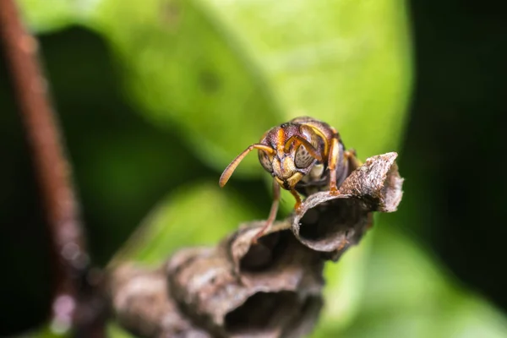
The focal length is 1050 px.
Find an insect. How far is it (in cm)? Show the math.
Position in the image: (300, 160)
Opposite edges: (219, 182), (352, 150)
Size in pixels = sqrt((352 - 219)^2 + (182 - 150)^2) = 137 px
Physical size: about 1.4 cm
Distance = focal length * physical size / size in pixels = 1050 * 1.4 / 137 = 10.7 cm
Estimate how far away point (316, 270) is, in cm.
11.1
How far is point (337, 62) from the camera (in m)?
0.146
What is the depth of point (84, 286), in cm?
15.2
